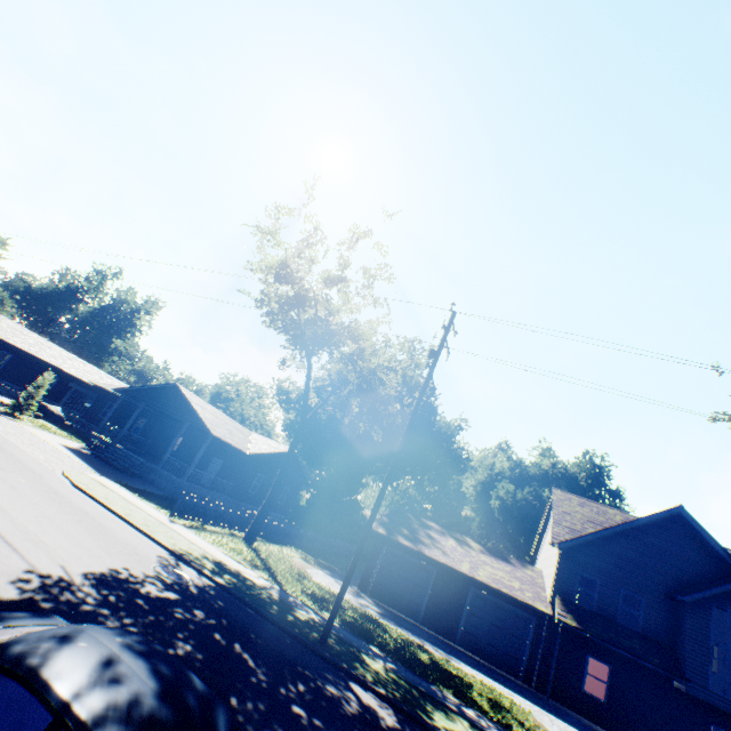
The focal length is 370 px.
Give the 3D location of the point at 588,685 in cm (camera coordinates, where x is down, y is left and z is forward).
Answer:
(2172, -1514, 2478)

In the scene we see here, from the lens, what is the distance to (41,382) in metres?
26.6

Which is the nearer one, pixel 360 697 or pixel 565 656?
pixel 360 697

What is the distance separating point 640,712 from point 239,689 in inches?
818

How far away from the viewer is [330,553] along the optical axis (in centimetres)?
3412

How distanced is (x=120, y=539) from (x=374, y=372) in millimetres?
17127

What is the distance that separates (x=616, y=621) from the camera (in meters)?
18.6

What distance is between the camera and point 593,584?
27344 millimetres

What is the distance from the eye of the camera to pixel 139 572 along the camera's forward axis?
9.58m

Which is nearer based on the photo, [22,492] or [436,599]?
[22,492]

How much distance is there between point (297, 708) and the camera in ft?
22.6

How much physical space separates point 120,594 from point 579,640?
21.4m

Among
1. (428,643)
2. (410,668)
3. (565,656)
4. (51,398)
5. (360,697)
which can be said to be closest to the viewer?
(360,697)

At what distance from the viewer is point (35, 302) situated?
258 ft

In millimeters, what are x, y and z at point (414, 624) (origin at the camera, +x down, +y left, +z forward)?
(14134, -2652, 19969)

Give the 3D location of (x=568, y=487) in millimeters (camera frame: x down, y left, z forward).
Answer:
(18169, -30282, 54594)

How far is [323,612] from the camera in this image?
551 inches

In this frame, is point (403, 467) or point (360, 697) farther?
point (403, 467)

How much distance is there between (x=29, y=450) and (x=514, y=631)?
85.0 feet

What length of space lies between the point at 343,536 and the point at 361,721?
38.6 meters

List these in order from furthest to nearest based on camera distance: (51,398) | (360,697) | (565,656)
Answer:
(51,398), (565,656), (360,697)

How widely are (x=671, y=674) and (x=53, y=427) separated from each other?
4084 centimetres

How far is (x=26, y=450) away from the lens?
55.3 ft
